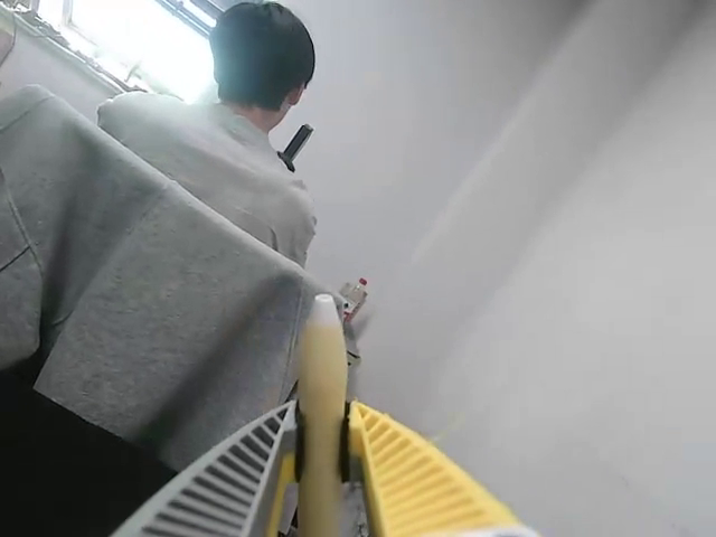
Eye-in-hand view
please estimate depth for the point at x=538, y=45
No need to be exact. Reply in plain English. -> Relative to the camera, the point at x=538, y=45 sits at a depth of 226cm.
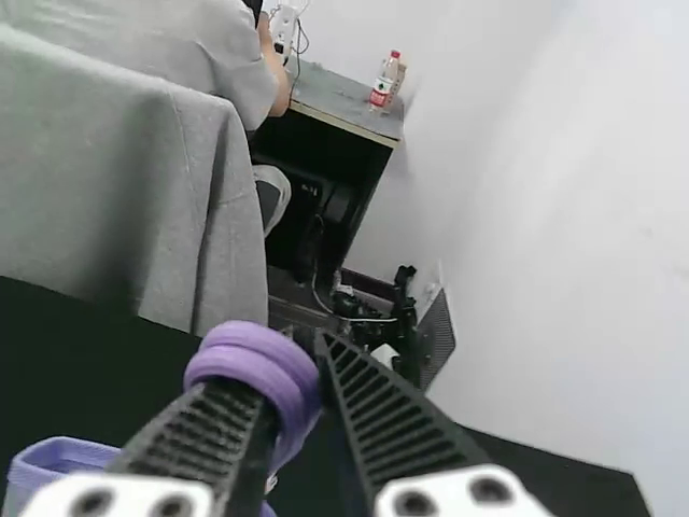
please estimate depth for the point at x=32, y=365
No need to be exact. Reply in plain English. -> Relative to the camera, the point at x=32, y=365 sits at a depth of 47cm.
